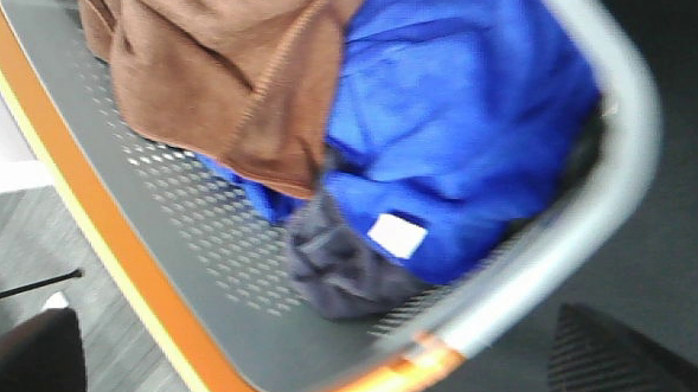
Distance from the claw tips to the blue cloth located at <462, 114> is estimated at 8.8 inches.
Distance from the claw tips to the small white tag located at <397, 236> is estimated at 9.6 inches.
Distance from the claw tips to the brown plush towel located at <226, 55> is estimated at 12.0 inches.
Distance from the claw tips to the grey perforated basket located at <298, 386> is estimated at 8.1 inches.
Distance from the claw tips to the dark grey cloth located at <332, 269> is estimated at 10.5 inches.
